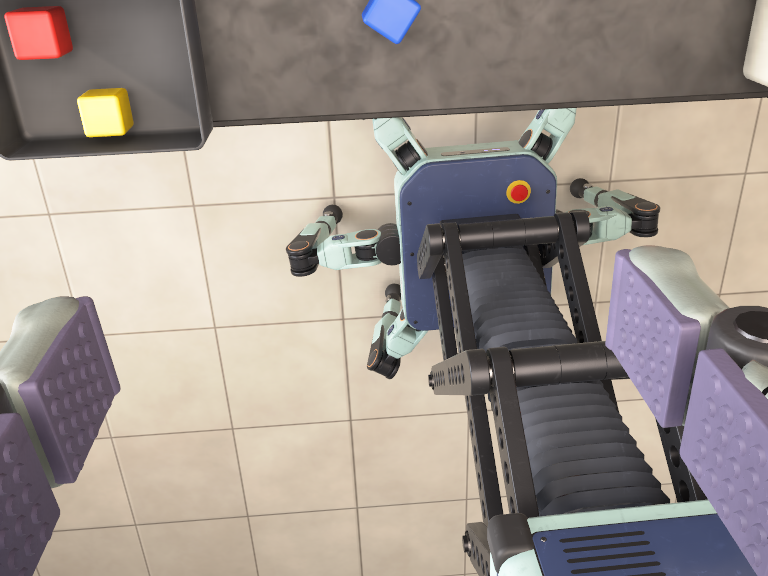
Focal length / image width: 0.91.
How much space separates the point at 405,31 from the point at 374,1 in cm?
3.6

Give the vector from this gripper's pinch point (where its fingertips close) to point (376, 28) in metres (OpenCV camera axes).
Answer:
(-0.002, -0.229, 0.462)

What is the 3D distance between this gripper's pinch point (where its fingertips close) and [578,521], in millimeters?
565

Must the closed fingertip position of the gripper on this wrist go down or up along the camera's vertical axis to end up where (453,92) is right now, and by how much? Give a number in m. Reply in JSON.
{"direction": "up", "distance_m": 0.193}

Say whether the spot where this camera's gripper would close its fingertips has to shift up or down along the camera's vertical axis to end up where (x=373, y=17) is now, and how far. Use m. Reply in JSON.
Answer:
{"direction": "up", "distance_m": 0.236}

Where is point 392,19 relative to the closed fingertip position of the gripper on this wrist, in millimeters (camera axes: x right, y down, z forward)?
(12, -235, 459)

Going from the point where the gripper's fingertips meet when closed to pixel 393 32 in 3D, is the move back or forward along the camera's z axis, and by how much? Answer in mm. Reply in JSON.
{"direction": "forward", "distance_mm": 464}

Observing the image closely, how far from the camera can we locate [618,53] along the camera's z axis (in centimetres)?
66.2

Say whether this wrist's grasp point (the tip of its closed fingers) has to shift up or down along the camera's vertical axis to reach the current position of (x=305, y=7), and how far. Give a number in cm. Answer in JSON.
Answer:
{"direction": "up", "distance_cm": 25.6}

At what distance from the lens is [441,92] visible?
2.192ft

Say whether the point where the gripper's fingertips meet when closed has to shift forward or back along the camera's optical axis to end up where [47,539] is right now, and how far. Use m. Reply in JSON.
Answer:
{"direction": "back", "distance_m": 0.030}

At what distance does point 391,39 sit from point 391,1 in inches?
1.20

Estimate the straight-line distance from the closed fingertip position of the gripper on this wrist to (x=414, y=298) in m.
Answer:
1.327

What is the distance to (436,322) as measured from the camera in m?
1.496

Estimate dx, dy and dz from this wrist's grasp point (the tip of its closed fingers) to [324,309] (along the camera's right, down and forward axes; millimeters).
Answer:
(-147, 47, 1660)

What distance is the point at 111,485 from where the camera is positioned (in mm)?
2022

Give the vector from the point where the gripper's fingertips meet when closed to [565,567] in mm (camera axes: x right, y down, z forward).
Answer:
(157, 227, 451)

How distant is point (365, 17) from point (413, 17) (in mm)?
41

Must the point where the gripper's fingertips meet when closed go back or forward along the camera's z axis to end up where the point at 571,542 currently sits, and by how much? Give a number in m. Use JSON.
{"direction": "forward", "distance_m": 0.474}

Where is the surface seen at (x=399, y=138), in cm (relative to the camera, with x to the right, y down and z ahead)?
(2.9, -28.4, 133.9)
